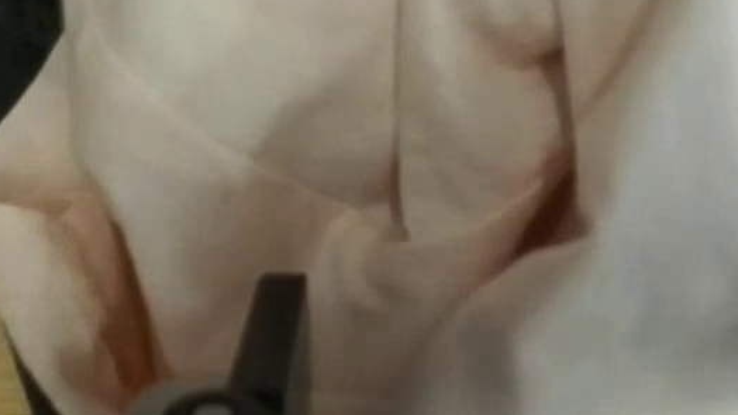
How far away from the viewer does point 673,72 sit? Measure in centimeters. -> 15 cm.
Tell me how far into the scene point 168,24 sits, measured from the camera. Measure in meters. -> 0.17 m.
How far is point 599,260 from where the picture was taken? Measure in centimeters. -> 15 cm.
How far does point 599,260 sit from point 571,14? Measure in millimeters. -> 38 mm.
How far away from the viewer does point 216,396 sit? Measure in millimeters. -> 118 mm.
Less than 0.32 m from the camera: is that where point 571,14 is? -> Yes.
